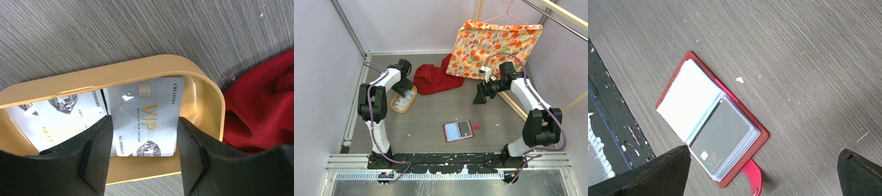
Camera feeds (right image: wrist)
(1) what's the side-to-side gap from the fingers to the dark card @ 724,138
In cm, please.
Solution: 4.9 to the left
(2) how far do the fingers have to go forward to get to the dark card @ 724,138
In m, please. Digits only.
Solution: 0.102
